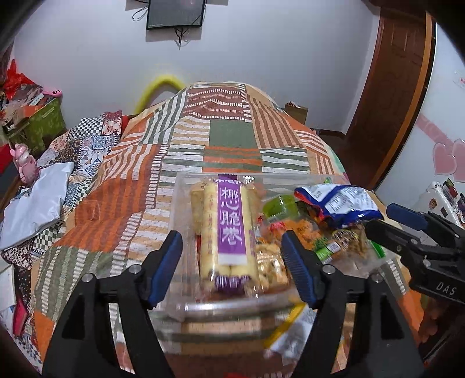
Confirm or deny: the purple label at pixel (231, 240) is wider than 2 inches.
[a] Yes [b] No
b
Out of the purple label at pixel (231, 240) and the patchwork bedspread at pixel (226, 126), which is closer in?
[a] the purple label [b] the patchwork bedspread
a
